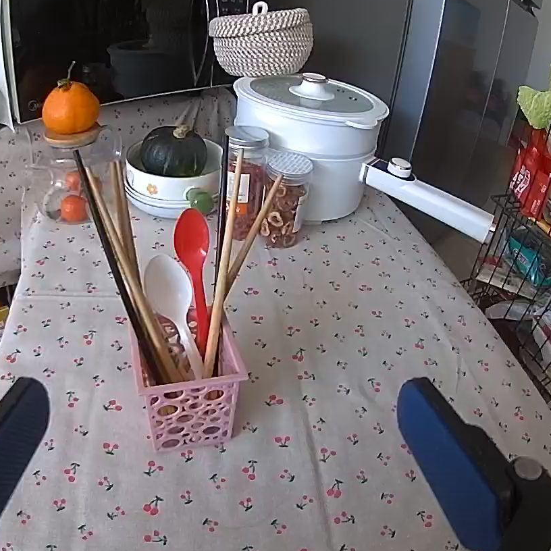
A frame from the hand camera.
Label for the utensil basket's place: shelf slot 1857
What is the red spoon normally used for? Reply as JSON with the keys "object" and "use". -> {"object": "red spoon", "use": "scooping, stirring or eating food"}
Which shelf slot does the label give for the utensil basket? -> Slot 1857
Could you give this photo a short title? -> Spoons and chopsticks on a kitchen table
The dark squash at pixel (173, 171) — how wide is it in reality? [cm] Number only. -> 10.2
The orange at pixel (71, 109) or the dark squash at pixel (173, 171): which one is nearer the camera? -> orange
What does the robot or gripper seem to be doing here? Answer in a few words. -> Handling utensils in a basket
